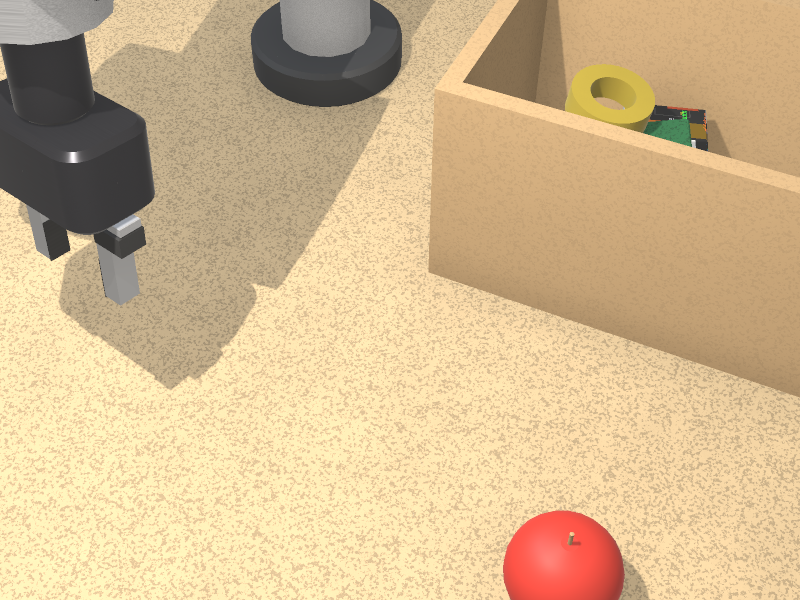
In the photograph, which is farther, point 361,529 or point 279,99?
point 279,99

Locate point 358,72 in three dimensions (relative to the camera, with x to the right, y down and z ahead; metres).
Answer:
(-0.035, -0.192, 0.940)

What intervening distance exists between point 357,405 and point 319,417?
0.027m

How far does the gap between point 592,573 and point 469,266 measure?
273 millimetres

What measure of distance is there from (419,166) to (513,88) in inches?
4.46

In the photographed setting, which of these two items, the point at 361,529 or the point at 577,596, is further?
the point at 361,529

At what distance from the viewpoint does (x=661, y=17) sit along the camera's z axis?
0.814m

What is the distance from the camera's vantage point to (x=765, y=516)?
0.694 meters

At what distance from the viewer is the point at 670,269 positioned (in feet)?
2.379

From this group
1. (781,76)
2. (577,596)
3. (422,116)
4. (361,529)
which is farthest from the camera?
(422,116)

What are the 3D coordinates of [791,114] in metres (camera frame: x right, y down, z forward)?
(0.290, -0.137, 0.823)

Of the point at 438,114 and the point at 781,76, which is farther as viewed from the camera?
the point at 781,76

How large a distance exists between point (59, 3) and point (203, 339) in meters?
0.311

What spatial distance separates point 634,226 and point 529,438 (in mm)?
154

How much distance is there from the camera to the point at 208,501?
0.699m

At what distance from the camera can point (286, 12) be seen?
3.073ft

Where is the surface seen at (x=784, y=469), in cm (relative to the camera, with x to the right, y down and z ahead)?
(24.8, 10.9, 71.7)

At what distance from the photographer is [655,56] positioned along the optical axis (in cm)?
83.9

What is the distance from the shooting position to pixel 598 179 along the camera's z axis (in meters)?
0.699

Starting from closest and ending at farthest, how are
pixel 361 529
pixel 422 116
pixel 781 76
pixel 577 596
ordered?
pixel 577 596 → pixel 361 529 → pixel 781 76 → pixel 422 116

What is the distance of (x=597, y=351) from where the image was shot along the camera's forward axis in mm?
781

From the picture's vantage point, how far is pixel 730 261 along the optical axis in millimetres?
699

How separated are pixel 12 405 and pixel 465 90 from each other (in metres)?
0.367
